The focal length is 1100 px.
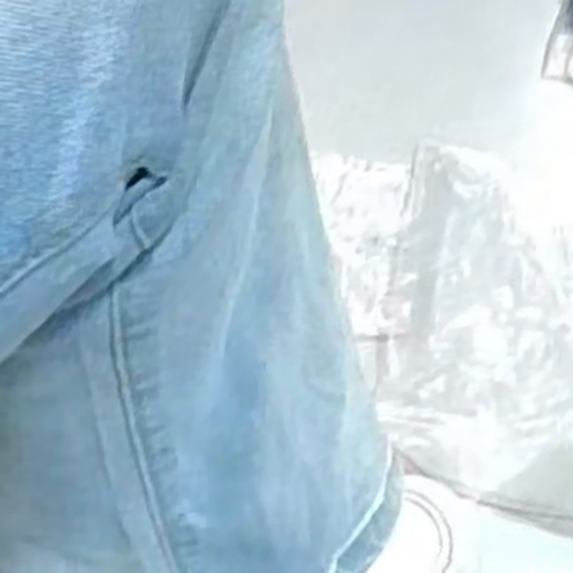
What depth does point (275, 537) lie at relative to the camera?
0.43 meters

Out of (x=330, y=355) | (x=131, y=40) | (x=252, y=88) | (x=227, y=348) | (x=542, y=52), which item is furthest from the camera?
(x=542, y=52)

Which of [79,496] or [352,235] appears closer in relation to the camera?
[79,496]

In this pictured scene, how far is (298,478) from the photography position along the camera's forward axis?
1.407 feet

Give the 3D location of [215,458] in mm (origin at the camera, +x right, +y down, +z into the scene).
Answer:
(-24, 58, 372)

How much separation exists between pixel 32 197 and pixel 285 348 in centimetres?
16.2

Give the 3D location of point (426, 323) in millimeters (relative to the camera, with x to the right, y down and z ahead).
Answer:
(82, 22, 644)

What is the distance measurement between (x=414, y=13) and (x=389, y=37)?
1.04 inches

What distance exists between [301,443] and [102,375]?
13.3 cm

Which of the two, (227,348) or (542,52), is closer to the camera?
(227,348)

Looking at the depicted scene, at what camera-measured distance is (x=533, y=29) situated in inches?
29.58

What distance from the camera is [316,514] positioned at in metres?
0.45

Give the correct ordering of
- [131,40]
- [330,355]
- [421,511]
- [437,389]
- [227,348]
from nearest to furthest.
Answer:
[131,40] → [227,348] → [330,355] → [421,511] → [437,389]

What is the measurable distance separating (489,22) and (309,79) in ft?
0.44

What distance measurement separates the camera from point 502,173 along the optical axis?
2.292 feet

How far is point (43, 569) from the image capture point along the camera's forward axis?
0.38 metres

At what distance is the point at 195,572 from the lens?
0.41 m

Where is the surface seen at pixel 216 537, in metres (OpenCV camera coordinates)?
(-0.025, 0.091, 0.401)

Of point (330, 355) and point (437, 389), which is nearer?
point (330, 355)

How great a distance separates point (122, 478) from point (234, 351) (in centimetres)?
5.2

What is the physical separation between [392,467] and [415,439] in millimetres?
94

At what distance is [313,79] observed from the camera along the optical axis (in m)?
0.79

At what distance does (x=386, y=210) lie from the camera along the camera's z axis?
69.0 cm
